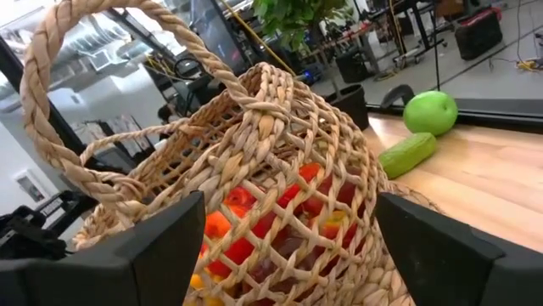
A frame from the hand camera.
### Which side of the photo is the cucumber not on, right or left?
left

### Compared with panning left, does panning the camera right carry more or less chance of the cucumber blocking the middle of the view?
more

